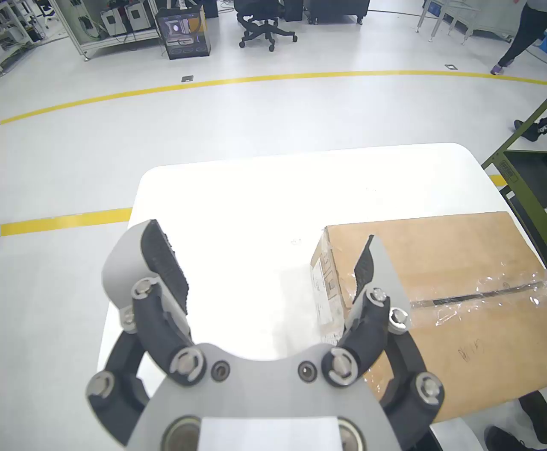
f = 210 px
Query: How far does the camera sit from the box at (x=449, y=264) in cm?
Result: 27 centimetres
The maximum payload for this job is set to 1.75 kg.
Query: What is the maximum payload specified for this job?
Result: The maximum payload is 1.75 kg.
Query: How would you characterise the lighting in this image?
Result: Bright and fairly even.
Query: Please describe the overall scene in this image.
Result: A two-fingered gripper is positioned above a white table with rounded corners, and a taped cardboard box rests on the right side of the table. The surrounding room has a pale floor marked with yellow lines. An office chair, other equipment and parts of people are visible near the edges of the view.
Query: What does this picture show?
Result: The picture shows a robotic gripper over a white table that holds a brown cardboard box, in a workshop-like indoor space.
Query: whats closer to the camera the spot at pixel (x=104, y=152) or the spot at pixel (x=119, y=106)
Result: the spot at pixel (x=104, y=152)
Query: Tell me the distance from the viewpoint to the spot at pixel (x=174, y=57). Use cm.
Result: 215 centimetres
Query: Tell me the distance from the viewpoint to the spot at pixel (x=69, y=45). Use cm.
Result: 265 centimetres
